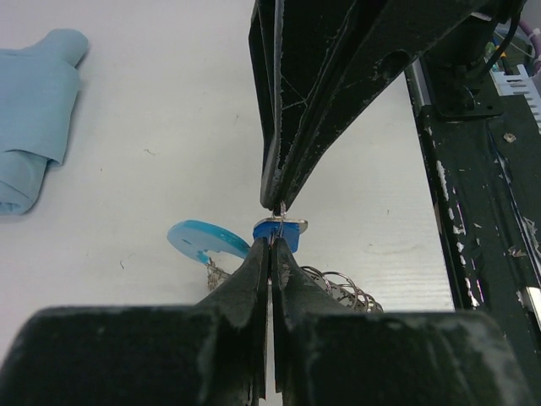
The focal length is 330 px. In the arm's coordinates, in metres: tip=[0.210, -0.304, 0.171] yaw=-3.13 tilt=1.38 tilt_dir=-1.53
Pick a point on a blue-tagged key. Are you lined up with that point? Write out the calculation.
Blue-tagged key: pixel (267, 228)
Spot straight below the gripper: (297, 310)
Offset right in the image ≈ -0.001 m
Offset up in the image ≈ 0.006 m
Image right, in the arm's axes = (cos(yaw), sin(yaw)) = (cos(-3.13), sin(-3.13)) = (-1.000, -0.012)
Image up, in the arm's axes = (-sin(yaw), cos(yaw)) = (0.012, -1.000)
Move = offset right × image right + offset up × image up = -0.001 × (-1.000, -0.012) + 0.006 × (0.012, -1.000) = (0.001, -0.006) m
Goal = tip + move = (0.210, -0.304) + (0.001, -0.006) = (0.211, -0.310) m
Distance to move = √(0.001² + (-0.006)²) = 0.006 m
Lined up (within 0.02 m)? 0.006 < 0.02, so yes
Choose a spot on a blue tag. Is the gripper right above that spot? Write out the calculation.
Blue tag: pixel (194, 237)
Spot straight below the gripper: (297, 310)
Offset right in the image ≈ -0.047 m
Offset up in the image ≈ 0.018 m
Image right, in the arm's axes = (cos(yaw), sin(yaw)) = (cos(-3.13), sin(-3.13)) = (-1.000, -0.012)
Image up, in the arm's axes = (-sin(yaw), cos(yaw)) = (0.012, -1.000)
Move = offset right × image right + offset up × image up = -0.047 × (-1.000, -0.012) + 0.018 × (0.012, -1.000) = (0.047, -0.017) m
Goal = tip + move = (0.210, -0.304) + (0.047, -0.017) = (0.257, -0.321) m
Distance to move = √(0.047² + (-0.017)²) = 0.050 m
Lined up (within 0.02 m)? 0.050 ≥ 0.02, so no
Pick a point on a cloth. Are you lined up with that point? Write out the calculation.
Cloth: pixel (38, 74)
Spot straight below the gripper: (297, 310)
Offset right in the image ≈ -0.296 m
Offset up in the image ≈ 0.268 m
Image right, in the arm's axes = (cos(yaw), sin(yaw)) = (cos(-3.13), sin(-3.13)) = (-1.000, -0.012)
Image up, in the arm's axes = (-sin(yaw), cos(yaw)) = (0.012, -1.000)
Move = offset right × image right + offset up × image up = -0.296 × (-1.000, -0.012) + 0.268 × (0.012, -1.000) = (0.299, -0.264) m
Goal = tip + move = (0.210, -0.304) + (0.299, -0.264) = (0.509, -0.568) m
Distance to move = √(0.299² + (-0.264)²) = 0.399 m
Lined up (within 0.02 m)? 0.399 ≥ 0.02, so no
